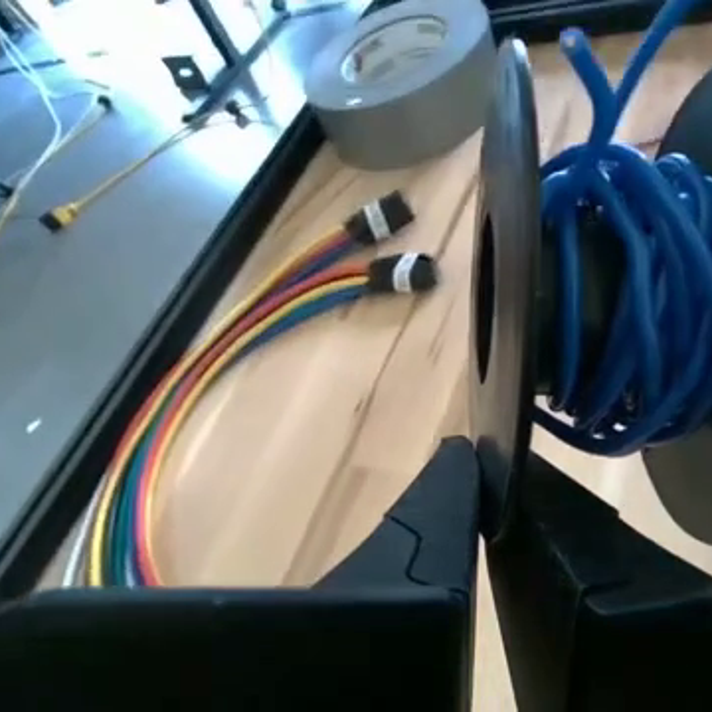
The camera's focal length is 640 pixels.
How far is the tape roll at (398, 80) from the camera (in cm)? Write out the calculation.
Real span ≈ 12.4 cm
Edge pixels: (323, 125), (491, 41)
Apparent span = √((491 - 323)² + (125 - 41)²) = 188 px
Distance from the camera = focal length × real span / apparent span = 640 × 12.4 / 188 = 42.2 cm
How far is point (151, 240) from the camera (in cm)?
213.7
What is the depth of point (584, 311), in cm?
9.4
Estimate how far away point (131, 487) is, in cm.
34.2
